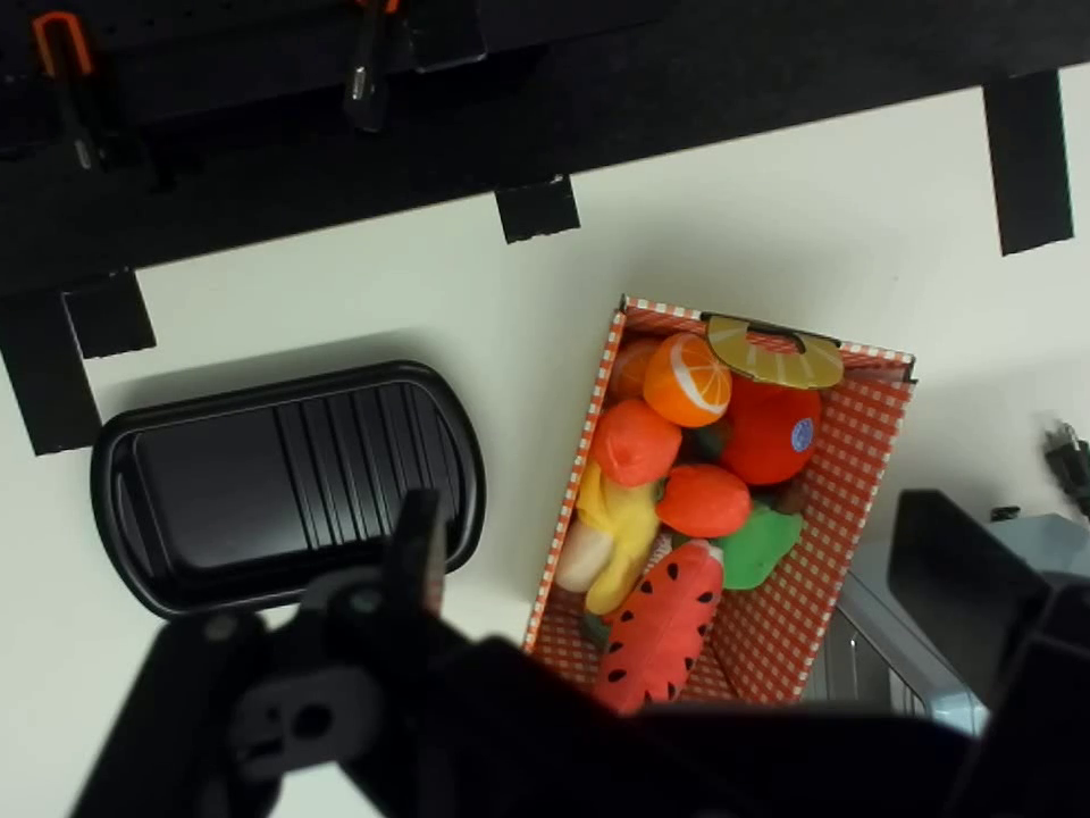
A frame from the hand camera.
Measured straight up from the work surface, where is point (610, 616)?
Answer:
about 5.8cm
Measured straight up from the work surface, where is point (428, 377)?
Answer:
about 2.5cm
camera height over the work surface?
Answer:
about 55.4cm
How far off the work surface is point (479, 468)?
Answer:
about 2.2cm
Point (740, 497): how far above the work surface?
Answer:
about 8.8cm
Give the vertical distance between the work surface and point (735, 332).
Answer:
about 11.4cm
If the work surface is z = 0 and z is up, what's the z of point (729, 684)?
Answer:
about 4.7cm
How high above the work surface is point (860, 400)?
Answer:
about 7.7cm
